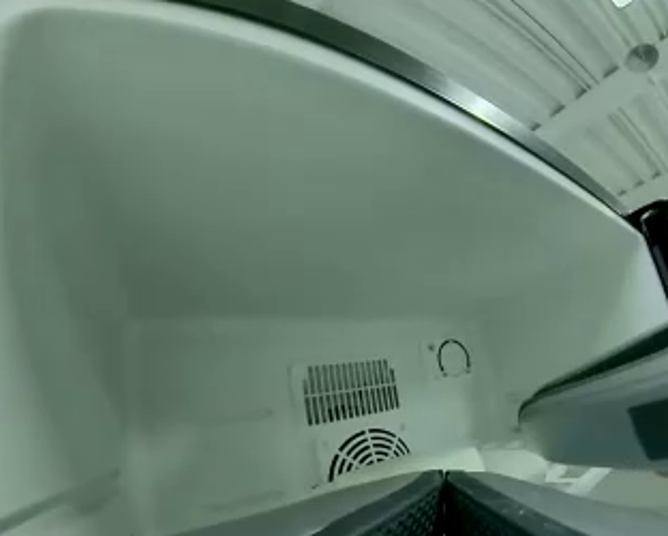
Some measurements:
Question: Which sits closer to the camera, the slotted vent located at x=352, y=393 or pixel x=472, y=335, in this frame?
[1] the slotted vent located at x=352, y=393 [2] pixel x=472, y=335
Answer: [1] the slotted vent located at x=352, y=393

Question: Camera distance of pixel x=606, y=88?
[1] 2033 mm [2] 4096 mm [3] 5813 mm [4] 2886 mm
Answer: [4] 2886 mm

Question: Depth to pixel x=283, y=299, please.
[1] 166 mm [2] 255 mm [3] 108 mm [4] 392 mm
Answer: [2] 255 mm

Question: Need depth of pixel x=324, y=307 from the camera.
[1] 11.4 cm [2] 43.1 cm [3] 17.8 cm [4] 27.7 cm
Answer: [4] 27.7 cm

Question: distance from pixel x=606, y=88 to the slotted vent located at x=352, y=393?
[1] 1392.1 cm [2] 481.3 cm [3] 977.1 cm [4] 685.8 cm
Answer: [2] 481.3 cm

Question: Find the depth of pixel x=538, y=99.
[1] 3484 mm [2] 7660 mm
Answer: [1] 3484 mm

